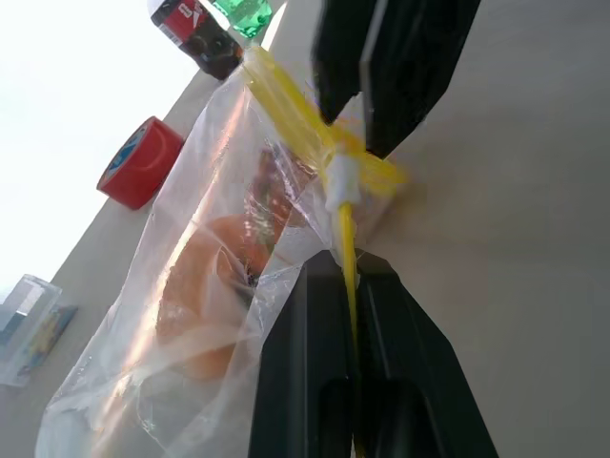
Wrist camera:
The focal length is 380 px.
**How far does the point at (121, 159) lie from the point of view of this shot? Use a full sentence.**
The point at (121, 159) has a depth from the camera of 45.1 centimeters.

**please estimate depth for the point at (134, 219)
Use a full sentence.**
The point at (134, 219) has a depth from the camera of 44.5 centimeters.

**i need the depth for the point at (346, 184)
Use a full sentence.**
Along the camera's viewing axis, the point at (346, 184) is 9.3 centimeters out.

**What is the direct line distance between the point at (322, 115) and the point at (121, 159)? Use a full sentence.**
distance from the point at (322, 115) to the point at (121, 159) is roughly 39.7 centimeters

